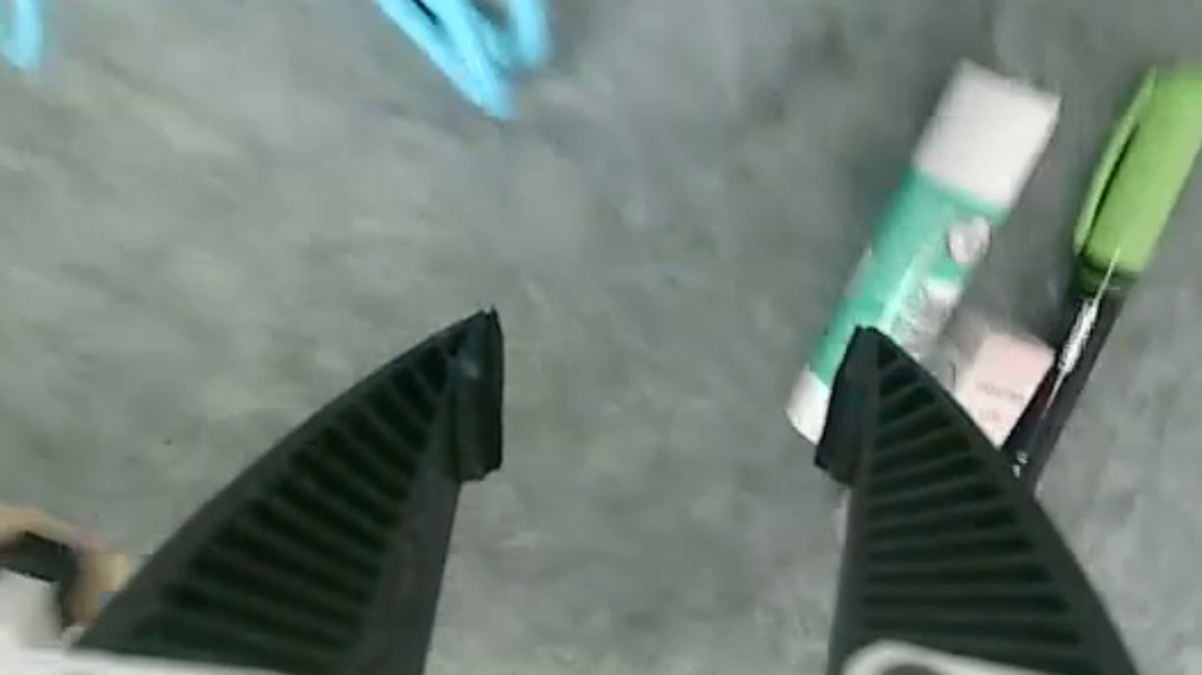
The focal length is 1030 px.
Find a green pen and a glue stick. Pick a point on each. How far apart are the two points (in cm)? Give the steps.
Green pen: at (1152, 149), depth ≈ 21.2 cm
Glue stick: at (986, 137), depth ≈ 20.0 cm
Offset across the image ≈ 3.9 cm
Depth offset = 21.2 - 20.0 = 1.2 cm
Distance = √(offset across the image² + depth offset²) = √(3.9² + 1.2²) = 4.1 cm
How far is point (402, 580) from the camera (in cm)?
9.6
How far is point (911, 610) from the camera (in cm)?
8.4
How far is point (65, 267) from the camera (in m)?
0.209
